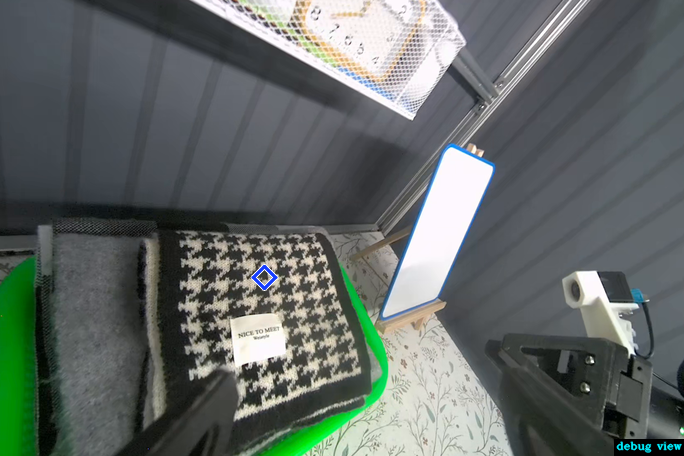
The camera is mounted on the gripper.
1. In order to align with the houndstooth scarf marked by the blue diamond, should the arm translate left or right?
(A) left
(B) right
(A)
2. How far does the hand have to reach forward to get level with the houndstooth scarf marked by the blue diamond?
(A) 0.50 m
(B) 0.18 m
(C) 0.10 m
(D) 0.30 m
(B)
